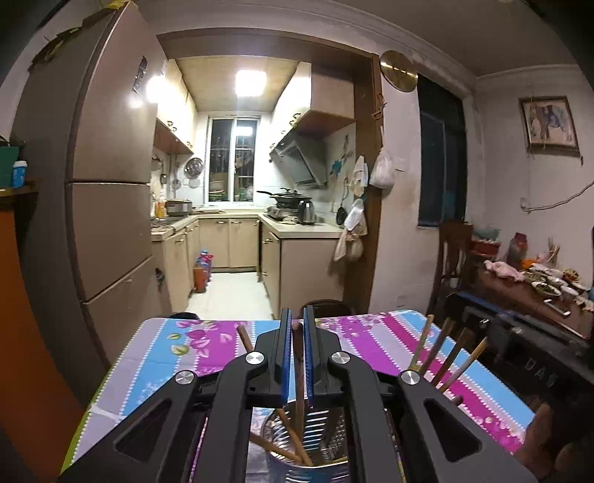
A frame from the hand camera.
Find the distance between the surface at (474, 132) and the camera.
That's 152.1 centimeters.
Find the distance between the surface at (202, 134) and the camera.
That's 282.8 centimeters.
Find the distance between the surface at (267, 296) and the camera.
That's 238.1 centimeters.
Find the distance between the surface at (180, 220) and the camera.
That's 206.0 centimeters.
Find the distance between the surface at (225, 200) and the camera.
That's 325.5 centimeters.
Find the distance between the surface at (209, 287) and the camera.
That's 249.8 centimeters.
